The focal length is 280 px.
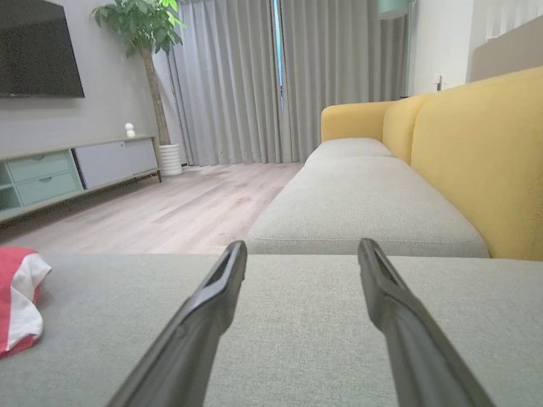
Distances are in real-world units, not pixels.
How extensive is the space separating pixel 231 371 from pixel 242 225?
4.759 ft

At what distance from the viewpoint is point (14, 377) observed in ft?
0.880

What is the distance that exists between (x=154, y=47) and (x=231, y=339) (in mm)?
3632

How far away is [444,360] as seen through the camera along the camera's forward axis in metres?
0.057

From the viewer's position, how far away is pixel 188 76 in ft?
12.533

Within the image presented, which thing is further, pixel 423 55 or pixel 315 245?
pixel 423 55

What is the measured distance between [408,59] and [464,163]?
2.907 m

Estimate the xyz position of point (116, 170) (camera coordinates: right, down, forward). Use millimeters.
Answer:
(-1326, -279, 2555)

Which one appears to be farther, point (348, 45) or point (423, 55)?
point (348, 45)

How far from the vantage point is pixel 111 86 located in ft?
9.793

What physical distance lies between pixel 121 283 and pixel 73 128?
9.017ft

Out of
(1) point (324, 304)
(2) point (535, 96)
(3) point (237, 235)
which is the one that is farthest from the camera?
(3) point (237, 235)

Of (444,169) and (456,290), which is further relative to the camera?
(444,169)

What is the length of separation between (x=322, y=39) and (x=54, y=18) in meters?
2.508

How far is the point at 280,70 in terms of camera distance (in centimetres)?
355.7

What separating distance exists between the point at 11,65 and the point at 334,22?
2960mm

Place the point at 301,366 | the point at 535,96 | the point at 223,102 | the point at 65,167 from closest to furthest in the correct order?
the point at 301,366 < the point at 535,96 < the point at 65,167 < the point at 223,102

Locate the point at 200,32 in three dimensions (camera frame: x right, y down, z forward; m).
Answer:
(-0.854, -2.078, 3.629)

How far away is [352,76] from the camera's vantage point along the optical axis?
3331 millimetres

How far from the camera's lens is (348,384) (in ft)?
0.707

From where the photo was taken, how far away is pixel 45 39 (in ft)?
7.480

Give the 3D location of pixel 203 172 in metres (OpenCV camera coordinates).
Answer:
(-0.817, -0.369, 3.549)

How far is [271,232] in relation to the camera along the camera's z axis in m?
0.668
